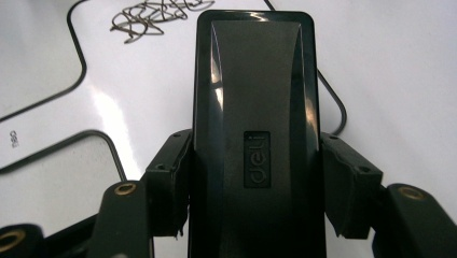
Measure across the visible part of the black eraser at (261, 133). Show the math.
Physical size ≈ 4.3 cm
Opposite edges: (193, 133), (318, 133)
Size in pixels = 318 − 193 = 125 px
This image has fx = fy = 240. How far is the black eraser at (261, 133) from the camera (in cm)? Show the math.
Depth = focal length × physical size / size in pixels = 240 × 4.3 / 125 = 8.3 cm
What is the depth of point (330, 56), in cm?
18.5
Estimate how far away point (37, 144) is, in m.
0.168
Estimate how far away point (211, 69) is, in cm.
8.2
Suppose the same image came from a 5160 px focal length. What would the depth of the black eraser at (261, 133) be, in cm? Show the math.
Depth = focal length × physical size / size in pixels = 5160 × 4.3 / 125 = 177.5 cm
